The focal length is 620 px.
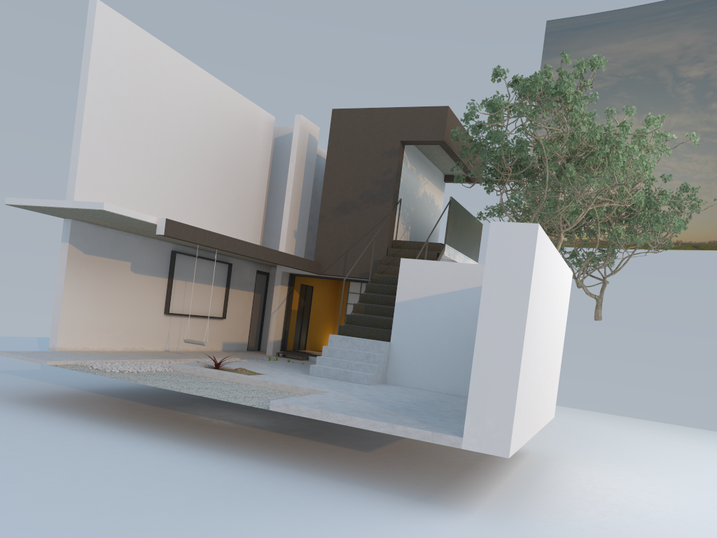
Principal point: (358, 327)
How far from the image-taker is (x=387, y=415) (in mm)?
7239

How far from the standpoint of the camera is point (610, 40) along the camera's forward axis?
23.0m

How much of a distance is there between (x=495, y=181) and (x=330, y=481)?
7934mm

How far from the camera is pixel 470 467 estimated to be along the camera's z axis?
8.49m

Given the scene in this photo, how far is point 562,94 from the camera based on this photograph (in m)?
9.31

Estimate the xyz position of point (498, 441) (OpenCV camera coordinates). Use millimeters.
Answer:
(1413, 1149, 6223)

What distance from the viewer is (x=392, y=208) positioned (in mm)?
13422

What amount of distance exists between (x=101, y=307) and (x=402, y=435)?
6793 millimetres

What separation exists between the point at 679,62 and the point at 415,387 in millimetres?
17965

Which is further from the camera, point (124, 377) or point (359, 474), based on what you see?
point (124, 377)

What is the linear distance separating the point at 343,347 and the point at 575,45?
18.8m

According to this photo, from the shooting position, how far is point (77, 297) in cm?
1044

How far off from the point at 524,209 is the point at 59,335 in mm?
9390

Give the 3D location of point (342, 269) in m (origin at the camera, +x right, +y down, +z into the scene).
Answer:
(-0.37, -1.30, 13.82)

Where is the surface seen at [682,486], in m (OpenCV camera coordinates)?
(4.70, 2.31, 8.98)

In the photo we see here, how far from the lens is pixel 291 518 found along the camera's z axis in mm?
5525

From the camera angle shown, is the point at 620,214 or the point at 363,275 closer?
the point at 363,275

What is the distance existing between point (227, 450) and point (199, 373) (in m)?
2.27

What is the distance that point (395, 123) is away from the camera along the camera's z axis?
13.4 metres

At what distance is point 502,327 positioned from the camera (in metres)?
6.25

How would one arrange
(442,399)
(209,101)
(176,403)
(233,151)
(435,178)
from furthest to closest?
1. (435,178)
2. (233,151)
3. (209,101)
4. (176,403)
5. (442,399)

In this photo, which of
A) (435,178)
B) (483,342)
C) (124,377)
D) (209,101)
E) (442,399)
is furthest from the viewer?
(435,178)

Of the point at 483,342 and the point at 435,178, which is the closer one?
the point at 483,342
